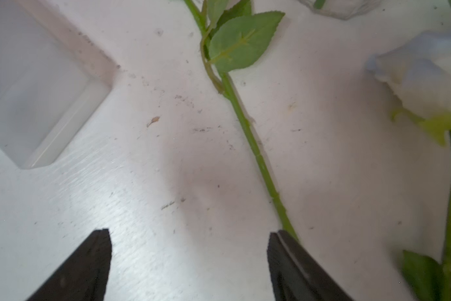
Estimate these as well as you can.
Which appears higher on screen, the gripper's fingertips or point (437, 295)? the gripper's fingertips
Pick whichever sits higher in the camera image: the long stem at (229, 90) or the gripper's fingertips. the long stem at (229, 90)
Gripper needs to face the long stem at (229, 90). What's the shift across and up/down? 24 mm to the right, 35 mm up
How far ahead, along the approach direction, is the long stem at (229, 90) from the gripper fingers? 88 mm
